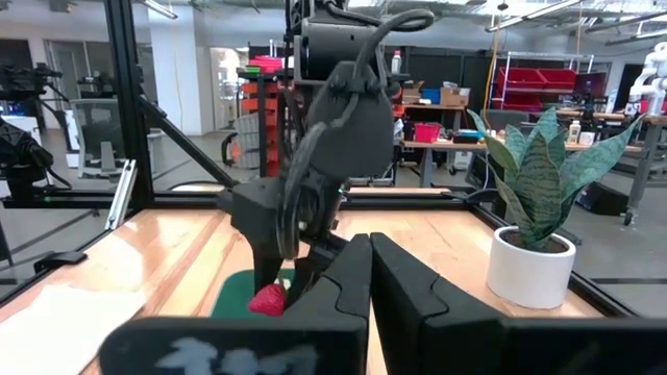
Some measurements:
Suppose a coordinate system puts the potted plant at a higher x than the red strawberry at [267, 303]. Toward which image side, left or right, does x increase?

Right

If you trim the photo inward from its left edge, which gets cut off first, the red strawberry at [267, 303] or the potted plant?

The red strawberry

